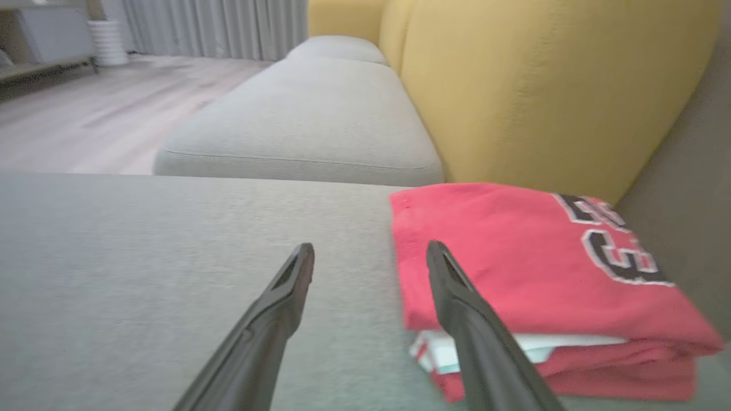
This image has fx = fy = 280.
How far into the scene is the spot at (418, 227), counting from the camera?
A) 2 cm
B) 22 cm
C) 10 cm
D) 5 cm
B)
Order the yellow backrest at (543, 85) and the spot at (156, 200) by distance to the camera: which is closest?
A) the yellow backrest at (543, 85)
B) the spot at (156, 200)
B)
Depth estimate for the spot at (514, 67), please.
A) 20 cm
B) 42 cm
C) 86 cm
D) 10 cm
B)
